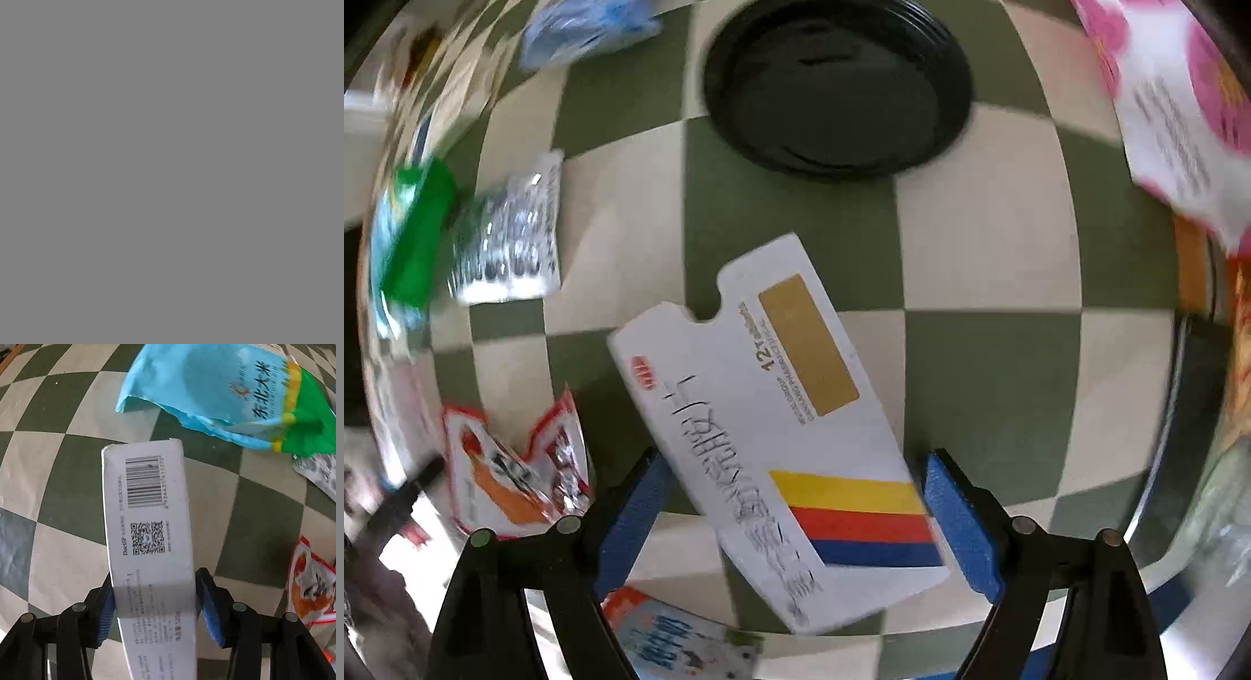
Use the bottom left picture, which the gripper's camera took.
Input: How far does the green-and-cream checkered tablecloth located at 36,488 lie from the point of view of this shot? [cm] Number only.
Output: 14.8
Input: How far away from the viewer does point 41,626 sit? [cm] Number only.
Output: 5.6
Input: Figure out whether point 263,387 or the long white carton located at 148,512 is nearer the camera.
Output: long white carton located at 148,512
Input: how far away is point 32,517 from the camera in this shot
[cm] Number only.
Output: 14.7
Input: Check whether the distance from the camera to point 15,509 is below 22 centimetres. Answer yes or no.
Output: Yes
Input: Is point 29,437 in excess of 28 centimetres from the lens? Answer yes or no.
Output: No
